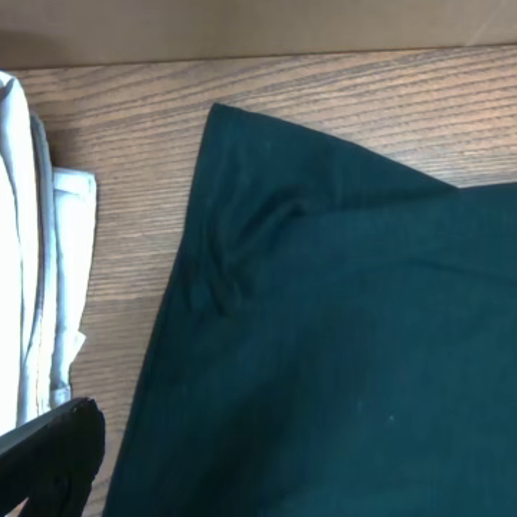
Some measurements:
The fabric at 401,310, left or right of the fingertips, and how much (cm)?
Right: 5.2 cm
Guess how far the fabric at 401,310 is from the lens. Answer in cm.
32.6 cm
